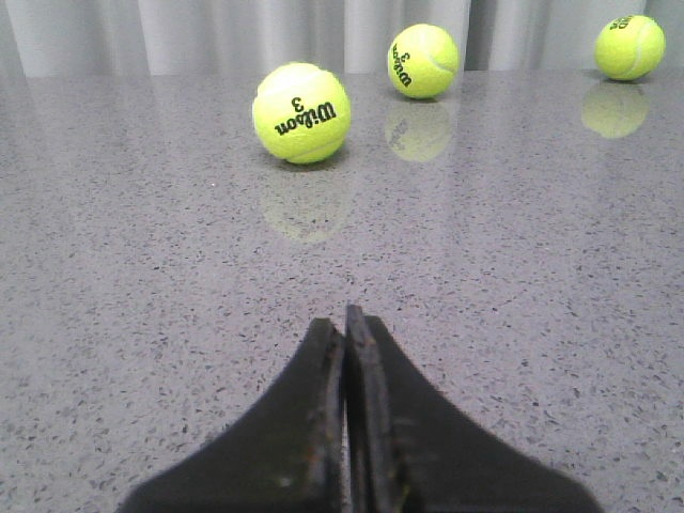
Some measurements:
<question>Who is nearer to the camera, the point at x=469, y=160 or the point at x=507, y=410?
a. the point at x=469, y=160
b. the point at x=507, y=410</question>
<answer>b. the point at x=507, y=410</answer>
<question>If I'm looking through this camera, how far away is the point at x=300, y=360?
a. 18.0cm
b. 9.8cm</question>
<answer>b. 9.8cm</answer>
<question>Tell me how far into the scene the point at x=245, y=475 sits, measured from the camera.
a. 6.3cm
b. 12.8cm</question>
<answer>a. 6.3cm</answer>
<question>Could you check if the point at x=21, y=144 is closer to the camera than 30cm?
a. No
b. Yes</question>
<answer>a. No</answer>
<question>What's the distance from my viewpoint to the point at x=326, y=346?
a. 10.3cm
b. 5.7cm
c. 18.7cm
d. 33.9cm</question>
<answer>a. 10.3cm</answer>
